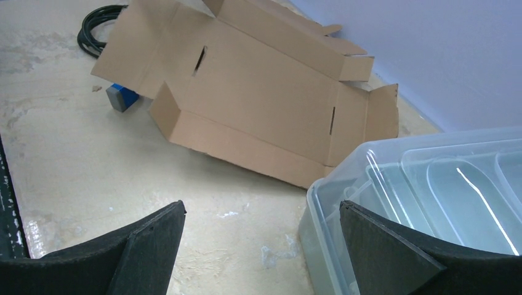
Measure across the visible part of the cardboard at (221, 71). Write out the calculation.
Physical span ≈ 46.4 cm
Endpoints: (111, 32), (397, 133)
Span in the image = sqrt((397 - 111)^2 + (133 - 32)^2) = 303 px
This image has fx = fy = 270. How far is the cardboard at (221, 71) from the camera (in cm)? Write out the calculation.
Distance from the camera = focal length * physical span / span in the image = 270 * 46.4 / 303 = 41.3 cm
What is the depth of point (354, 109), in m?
0.522
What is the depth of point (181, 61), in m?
0.402
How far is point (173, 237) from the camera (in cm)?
12.8
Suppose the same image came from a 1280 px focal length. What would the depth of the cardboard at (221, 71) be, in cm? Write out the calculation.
Distance from the camera = focal length * physical span / span in the image = 1280 * 46.4 / 303 = 196.0 cm
